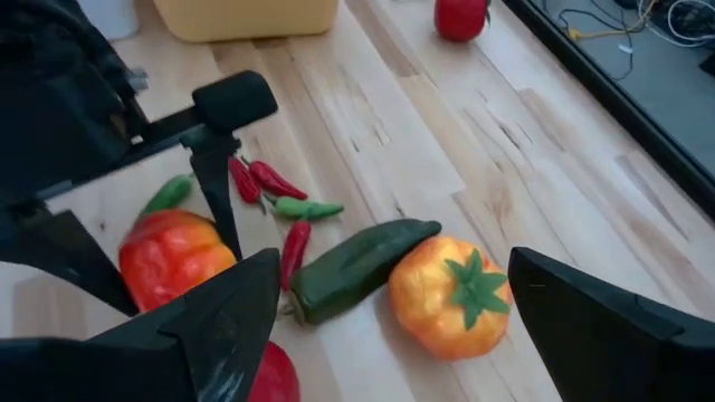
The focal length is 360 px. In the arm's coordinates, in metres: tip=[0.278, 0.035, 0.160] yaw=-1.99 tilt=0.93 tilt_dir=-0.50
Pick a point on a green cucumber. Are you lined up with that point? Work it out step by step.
Green cucumber: at (339, 279)
Where the gripper would land if lowered vertically: (353, 358)
Gap right in the picture ≈ -0.013 m
Gap up in the picture ≈ 0.044 m
Picture right, in the arm's axes = (cos(yaw), sin(yaw)) = (cos(-1.99), sin(-1.99)) = (-0.407, -0.913)
Picture up, in the arm's axes = (-sin(yaw), cos(yaw)) = (0.913, -0.407)
Move = gap right × picture right + gap up × picture up = -0.013 × (-0.407, -0.913) + 0.044 × (0.913, -0.407) = (0.045, -0.006) m
Goal = tip + move = (0.278, 0.035) + (0.045, -0.006) = (0.323, 0.029) m
Length of the move = √(0.045² + (-0.006)²) = 0.045 m
Lined up (within 0.02 m)? 0.045 ≥ 0.02, so no
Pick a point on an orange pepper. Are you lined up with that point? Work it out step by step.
Orange pepper: at (174, 255)
Where the gripper would land if lowered vertically: (353, 358)
Gap right in the picture ≈ -0.106 m
Gap up in the picture ≈ 0.039 m
Picture right, in the arm's axes = (cos(yaw), sin(yaw)) = (cos(-1.99), sin(-1.99)) = (-0.407, -0.913)
Picture up, in the arm's axes = (-sin(yaw), cos(yaw)) = (0.913, -0.407)
Move = gap right × picture right + gap up × picture up = -0.106 × (-0.407, -0.913) + 0.039 × (0.913, -0.407) = (0.079, 0.081) m
Goal = tip + move = (0.278, 0.035) + (0.079, 0.081) = (0.357, 0.116) m
Length of the move = √(0.079² + 0.081²) = 0.113 m
Lined up (within 0.02 m)? 0.113 ≥ 0.02, so no
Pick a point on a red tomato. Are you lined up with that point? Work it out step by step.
Red tomato: at (455, 17)
Where the gripper would land if lowered vertically: (353, 358)
Gap right in the picture ≈ 0.107 m
Gap up in the picture ≈ 0.357 m
Picture right, in the arm's axes = (cos(yaw), sin(yaw)) = (cos(-1.99), sin(-1.99)) = (-0.407, -0.913)
Picture up, in the arm's axes = (-sin(yaw), cos(yaw)) = (0.913, -0.407)
Move = gap right × picture right + gap up × picture up = 0.107 × (-0.407, -0.913) + 0.357 × (0.913, -0.407) = (0.282, -0.243) m
Goal = tip + move = (0.278, 0.035) + (0.282, -0.243) = (0.560, -0.208) m
Length of the move = √(0.282² + (-0.243)²) = 0.372 m
Lined up (within 0.02 m)? 0.372 ≥ 0.02, so no
